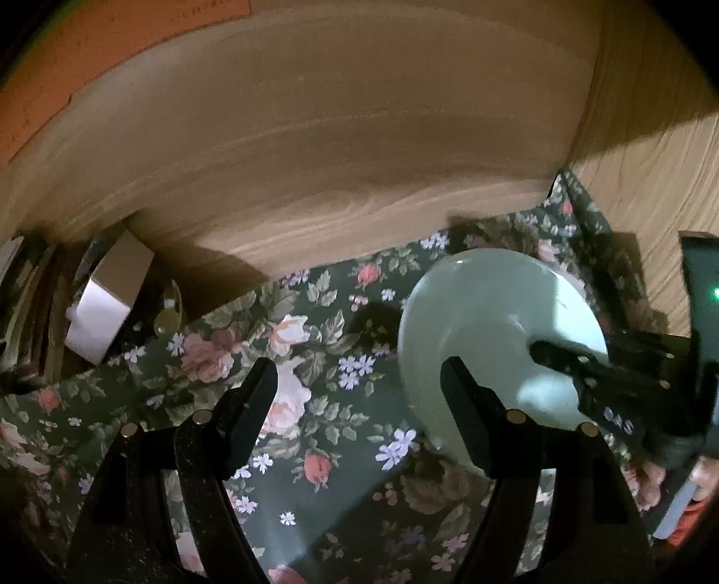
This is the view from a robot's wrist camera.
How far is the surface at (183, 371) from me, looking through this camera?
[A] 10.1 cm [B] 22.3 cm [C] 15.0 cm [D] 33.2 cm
[C]
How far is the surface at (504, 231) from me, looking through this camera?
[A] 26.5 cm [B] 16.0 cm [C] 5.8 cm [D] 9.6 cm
[A]
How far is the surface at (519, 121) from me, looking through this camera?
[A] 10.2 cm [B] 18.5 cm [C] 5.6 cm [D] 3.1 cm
[B]
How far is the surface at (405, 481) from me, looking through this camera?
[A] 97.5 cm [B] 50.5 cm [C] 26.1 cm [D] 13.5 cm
[D]
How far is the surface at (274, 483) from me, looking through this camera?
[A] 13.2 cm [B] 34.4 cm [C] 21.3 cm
[A]
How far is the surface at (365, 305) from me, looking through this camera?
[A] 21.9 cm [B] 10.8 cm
[A]
